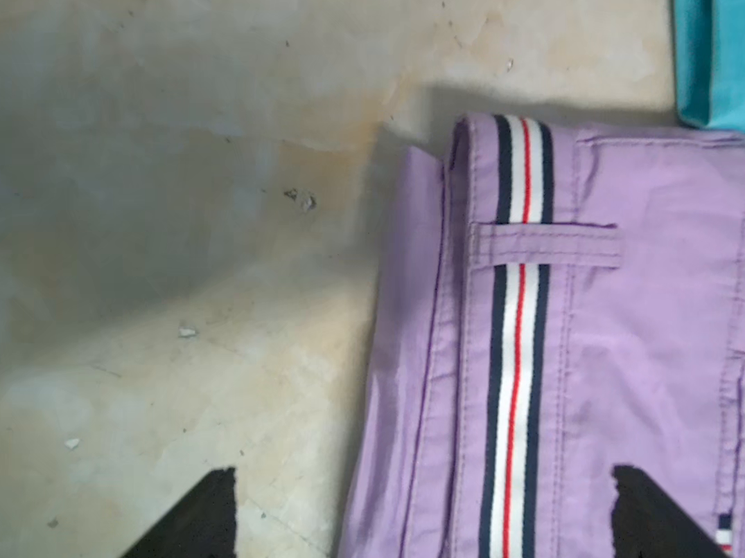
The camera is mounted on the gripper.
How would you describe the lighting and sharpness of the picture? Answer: Soft light with shadows, slightly blurry
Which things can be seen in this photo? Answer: Folded purple garment, teal item, stone-like surface, dark gripper tips
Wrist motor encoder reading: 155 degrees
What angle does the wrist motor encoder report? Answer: The wrist motor encoder reports 155 degrees.
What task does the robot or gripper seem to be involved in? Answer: Handling or folding clothing
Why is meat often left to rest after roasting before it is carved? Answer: Resting helps the meat hold on to its juices when it is cut.
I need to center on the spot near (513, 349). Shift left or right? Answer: Should be right.
